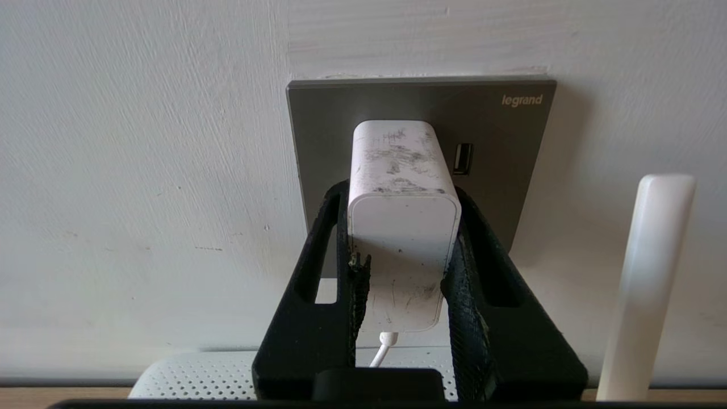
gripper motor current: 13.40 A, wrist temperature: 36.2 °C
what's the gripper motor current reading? 13.40 A
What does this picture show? A robot gripper is holding a white charger at a dark wall plate, with a cable coming out of the charger's underside.
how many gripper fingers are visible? There are two gripper fingers.
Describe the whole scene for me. A black two-fingered gripper is closed around a scuffed white power adapter at a dark grey Legrand wall plate. The wall is off-white with visible brush marks. Below are a white perforated object and a strip of light wood, with a white upright antenna-like piece on the right.
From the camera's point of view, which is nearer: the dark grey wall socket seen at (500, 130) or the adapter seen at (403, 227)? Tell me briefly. The adapter is closest.
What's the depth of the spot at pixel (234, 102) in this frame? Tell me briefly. It's 135 mm away.
